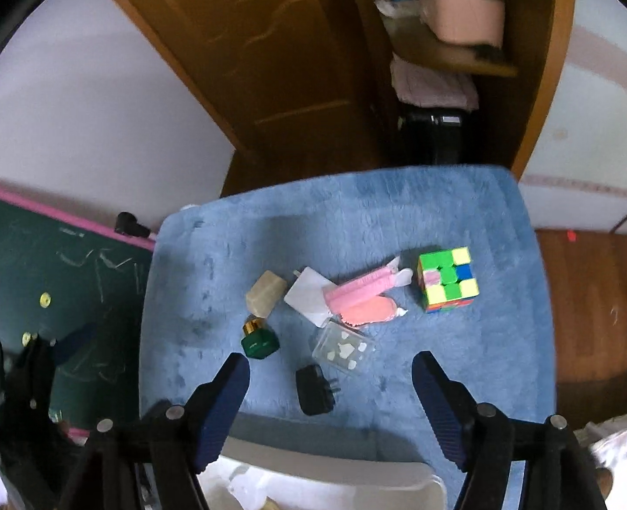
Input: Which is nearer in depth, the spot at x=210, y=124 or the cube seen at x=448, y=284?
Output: cube seen at x=448, y=284
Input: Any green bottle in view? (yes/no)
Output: yes
